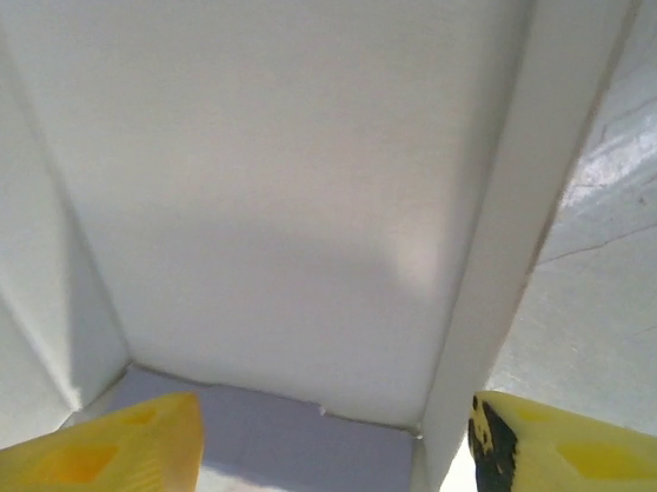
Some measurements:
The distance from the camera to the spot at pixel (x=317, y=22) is 3.8in.
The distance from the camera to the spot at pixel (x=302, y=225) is 5.3in.
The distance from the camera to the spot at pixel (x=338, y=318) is 6.1in.
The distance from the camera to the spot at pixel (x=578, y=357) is 5.5in.
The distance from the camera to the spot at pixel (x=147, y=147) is 5.1in.
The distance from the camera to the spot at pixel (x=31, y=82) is 5.0in.
